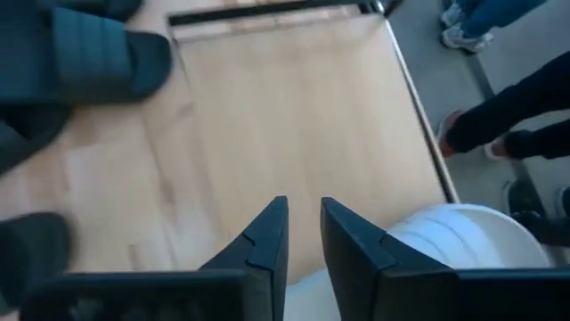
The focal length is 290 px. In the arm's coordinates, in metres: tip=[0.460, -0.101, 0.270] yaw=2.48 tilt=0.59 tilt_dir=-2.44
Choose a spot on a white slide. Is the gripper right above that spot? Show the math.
White slide: pixel (463, 236)
Going straight down, the gripper lands at: (262, 220)
Error right in the image ≈ 0.126 m
Error up in the image ≈ -0.014 m
Image right, in the arm's axes = (cos(yaw), sin(yaw)) = (cos(2.48), sin(2.48)) = (-0.789, 0.614)
Image up, in the arm's axes = (-sin(yaw), cos(yaw)) = (-0.614, -0.789)
Move = error right × image right + error up × image up = 0.126 × (-0.789, 0.614) + (-0.014) × (-0.614, -0.789) = (-0.091, 0.088) m
New position = tip + move = (0.460, -0.101) + (-0.091, 0.088) = (0.369, -0.013) m
Distance to move = √((-0.091)² + 0.088²) = 0.127 m
Lined up (within 0.02 m)? 0.127 ≥ 0.02, so no
